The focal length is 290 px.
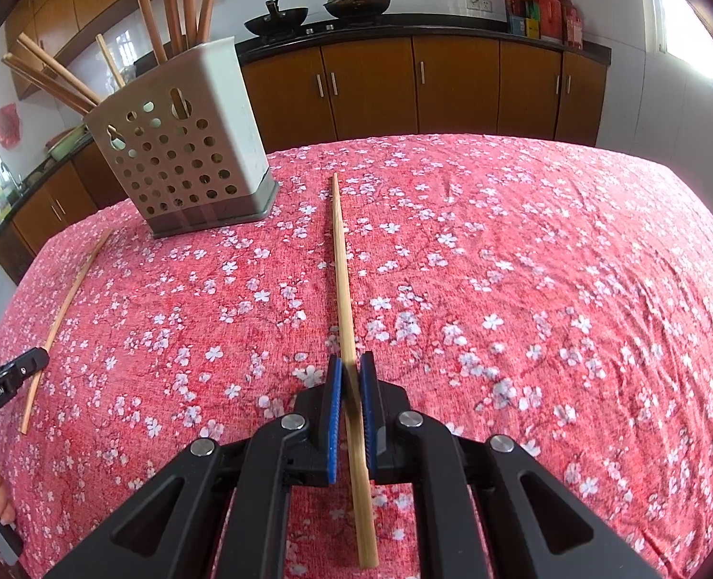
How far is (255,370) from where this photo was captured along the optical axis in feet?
0.44

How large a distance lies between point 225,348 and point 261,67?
1.24m

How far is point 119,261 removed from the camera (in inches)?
8.64

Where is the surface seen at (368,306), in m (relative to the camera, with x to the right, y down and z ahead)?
(0.006, 0.009, 0.150)

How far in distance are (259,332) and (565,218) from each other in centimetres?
22.7

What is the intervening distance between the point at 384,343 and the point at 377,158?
0.631ft

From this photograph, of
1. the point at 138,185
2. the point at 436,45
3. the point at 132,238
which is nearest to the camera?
the point at 138,185

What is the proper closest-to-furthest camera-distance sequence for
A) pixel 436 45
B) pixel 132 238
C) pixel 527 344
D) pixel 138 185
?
pixel 527 344 < pixel 138 185 < pixel 132 238 < pixel 436 45

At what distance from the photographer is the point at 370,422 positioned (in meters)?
0.07

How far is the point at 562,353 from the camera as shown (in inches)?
4.55

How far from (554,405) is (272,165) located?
1.002 feet

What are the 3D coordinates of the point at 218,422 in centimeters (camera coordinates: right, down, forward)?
(-6.4, 6.2, 11.6)

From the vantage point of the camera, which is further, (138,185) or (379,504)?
(138,185)

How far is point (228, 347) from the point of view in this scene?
14.3 centimetres

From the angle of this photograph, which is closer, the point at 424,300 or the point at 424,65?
the point at 424,300

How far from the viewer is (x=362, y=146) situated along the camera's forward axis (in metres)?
0.28

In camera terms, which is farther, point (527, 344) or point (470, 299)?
point (470, 299)

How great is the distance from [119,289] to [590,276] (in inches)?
13.88

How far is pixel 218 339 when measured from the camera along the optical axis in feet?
0.48

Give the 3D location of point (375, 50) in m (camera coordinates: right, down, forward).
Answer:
(0.079, -0.954, 0.893)

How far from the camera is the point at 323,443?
68mm

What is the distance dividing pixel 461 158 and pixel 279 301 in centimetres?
21.1

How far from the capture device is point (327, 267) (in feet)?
0.56
